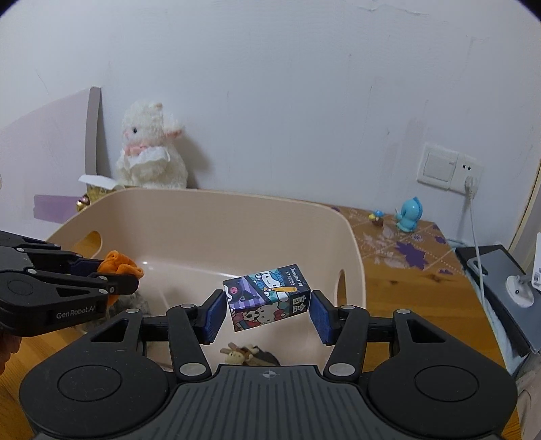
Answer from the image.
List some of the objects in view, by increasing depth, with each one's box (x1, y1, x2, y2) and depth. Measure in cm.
1. beige plastic bin: [49, 189, 366, 370]; 32.2 cm
2. white plush sheep: [116, 101, 188, 189]; 42.3 cm
3. white charging cable: [465, 176, 486, 309]; 42.5 cm
4. white wall socket: [449, 153, 484, 194]; 42.5 cm
5. small colorful figurine: [395, 197, 423, 233]; 43.8 cm
6. small colorful figurine: [369, 210, 384, 227]; 47.3 cm

